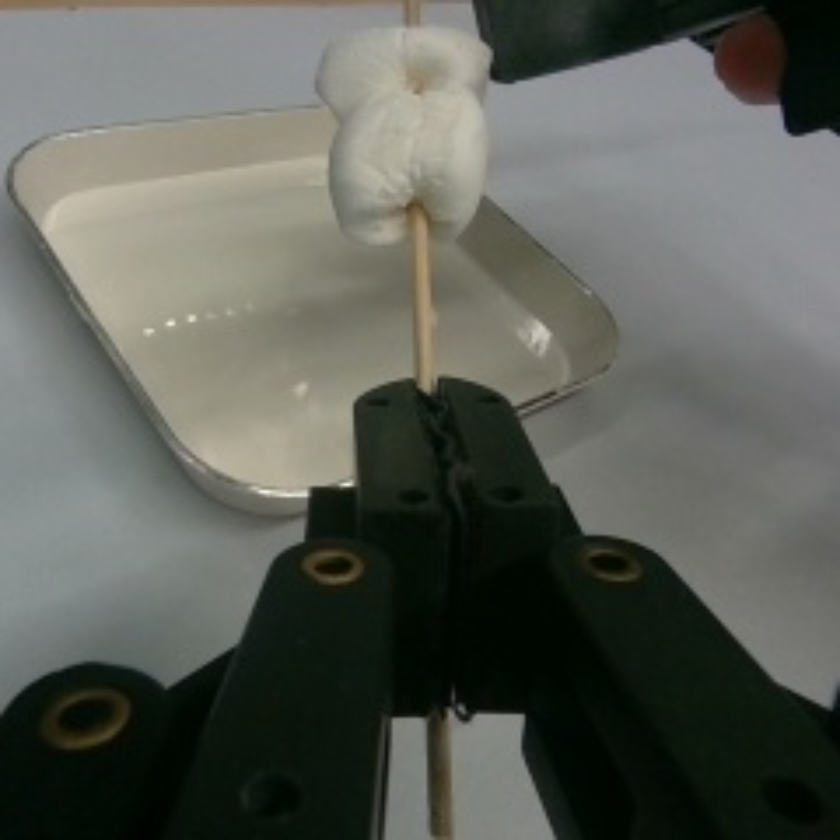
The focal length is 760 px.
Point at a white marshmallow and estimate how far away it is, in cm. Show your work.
Pixel: (407, 159)
Endpoints: (330, 168), (484, 168)
Span in pixels = 484 - 330 = 154 px
True span ≈ 2.8 cm
Depth = focal length * true span / span in pixels = 760 * 2.8 / 154 = 13.8 cm
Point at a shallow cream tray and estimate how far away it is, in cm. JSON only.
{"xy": [246, 309], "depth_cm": 23.0}
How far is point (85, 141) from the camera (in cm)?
23.9
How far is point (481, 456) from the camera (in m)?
0.088
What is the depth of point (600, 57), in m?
0.176
